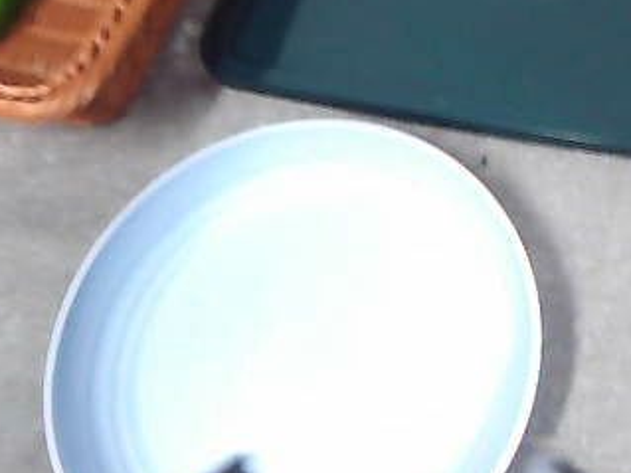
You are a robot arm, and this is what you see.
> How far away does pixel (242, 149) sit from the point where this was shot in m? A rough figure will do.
0.42 meters.
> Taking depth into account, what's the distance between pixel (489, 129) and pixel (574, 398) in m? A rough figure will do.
0.12 meters.
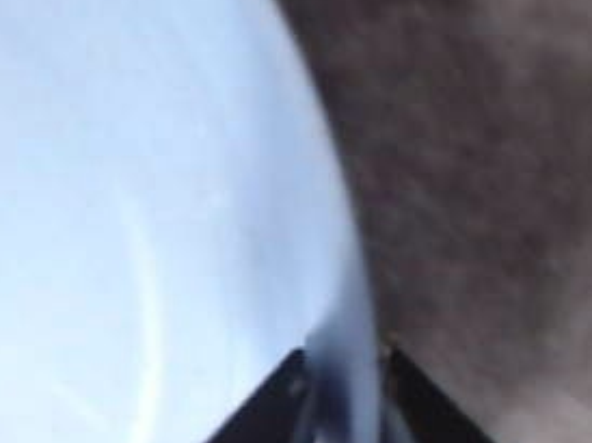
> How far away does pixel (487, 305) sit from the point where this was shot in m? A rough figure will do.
0.13 meters.
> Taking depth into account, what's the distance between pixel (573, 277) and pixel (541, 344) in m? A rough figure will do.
0.01 meters.
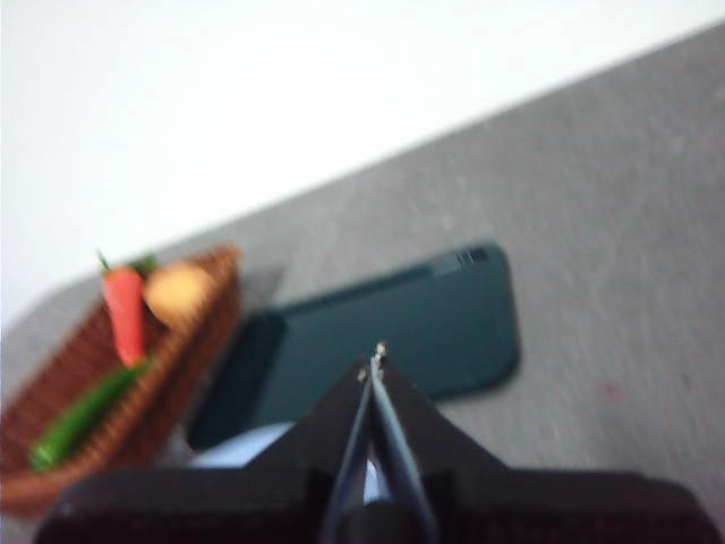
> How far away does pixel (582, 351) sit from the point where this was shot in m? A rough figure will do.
0.31 meters.
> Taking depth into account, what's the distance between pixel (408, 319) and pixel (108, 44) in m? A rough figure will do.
0.62 meters.
